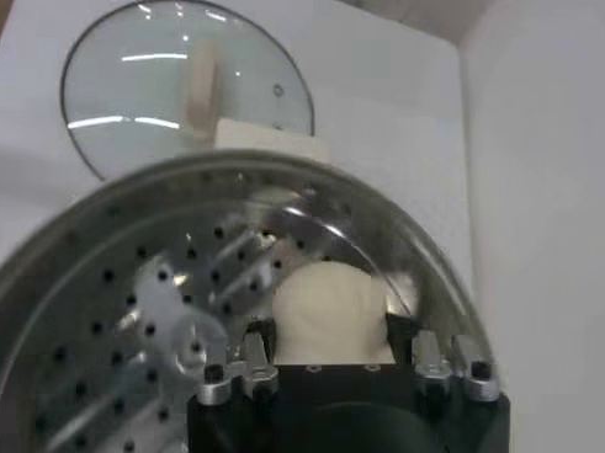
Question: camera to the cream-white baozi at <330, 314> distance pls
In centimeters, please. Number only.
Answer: 24.0

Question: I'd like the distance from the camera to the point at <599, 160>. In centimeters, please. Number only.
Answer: 42.1

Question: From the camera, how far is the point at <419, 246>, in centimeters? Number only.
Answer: 26.9

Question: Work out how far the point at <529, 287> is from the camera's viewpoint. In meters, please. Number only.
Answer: 0.475

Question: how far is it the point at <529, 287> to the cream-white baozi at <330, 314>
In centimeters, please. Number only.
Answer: 34.8

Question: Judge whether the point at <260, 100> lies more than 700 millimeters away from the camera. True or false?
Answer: False.

